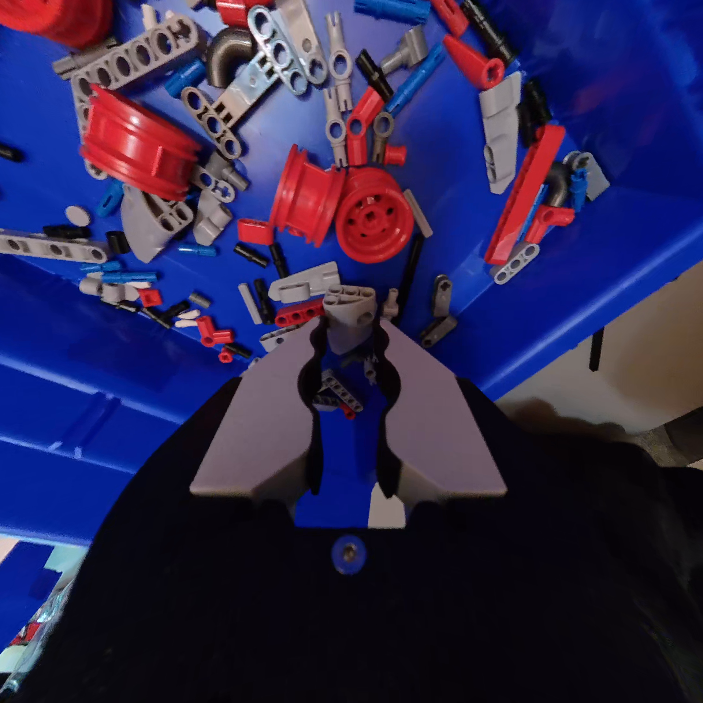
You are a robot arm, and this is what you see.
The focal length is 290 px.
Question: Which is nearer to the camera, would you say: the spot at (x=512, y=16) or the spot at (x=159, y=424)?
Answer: The spot at (x=512, y=16)

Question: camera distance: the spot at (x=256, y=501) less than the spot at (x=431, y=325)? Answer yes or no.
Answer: Yes

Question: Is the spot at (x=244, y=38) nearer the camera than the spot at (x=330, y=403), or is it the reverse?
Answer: The spot at (x=244, y=38)

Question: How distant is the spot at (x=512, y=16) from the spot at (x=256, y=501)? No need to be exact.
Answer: 6 inches

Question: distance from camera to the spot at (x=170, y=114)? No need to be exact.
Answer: 4 inches

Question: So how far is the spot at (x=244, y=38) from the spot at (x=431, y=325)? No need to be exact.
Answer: 5 inches

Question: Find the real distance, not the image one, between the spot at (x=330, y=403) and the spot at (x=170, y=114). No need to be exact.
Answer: 6 inches

